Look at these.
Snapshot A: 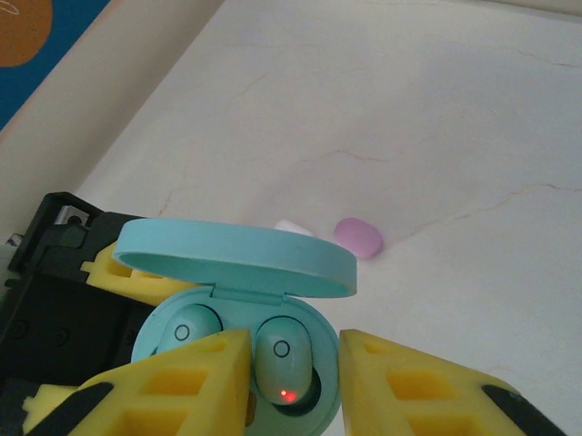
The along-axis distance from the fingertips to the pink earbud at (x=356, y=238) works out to 30.3cm.
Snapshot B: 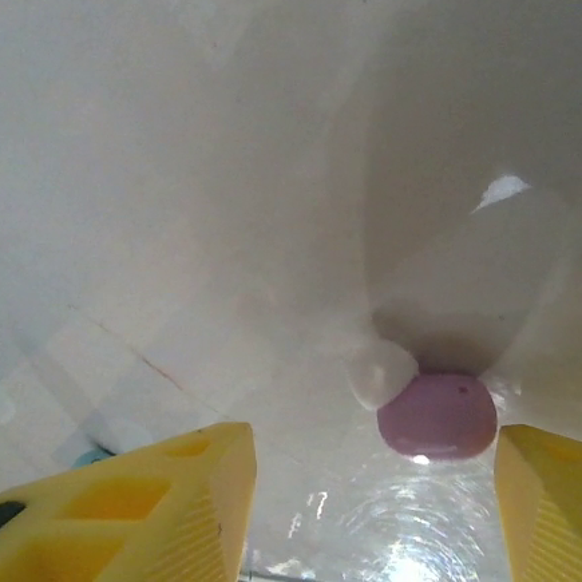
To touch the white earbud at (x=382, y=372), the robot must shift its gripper 0.1cm to the right, 1.3cm up and 0.5cm forward.
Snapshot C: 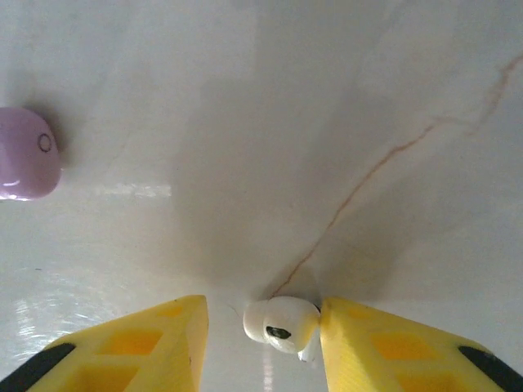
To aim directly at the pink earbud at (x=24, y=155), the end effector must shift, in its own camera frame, up.
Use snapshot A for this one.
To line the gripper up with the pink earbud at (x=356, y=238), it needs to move 7.6cm to the right.
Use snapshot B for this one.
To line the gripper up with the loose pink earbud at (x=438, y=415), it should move 1.0cm to the right and 1.0cm up.
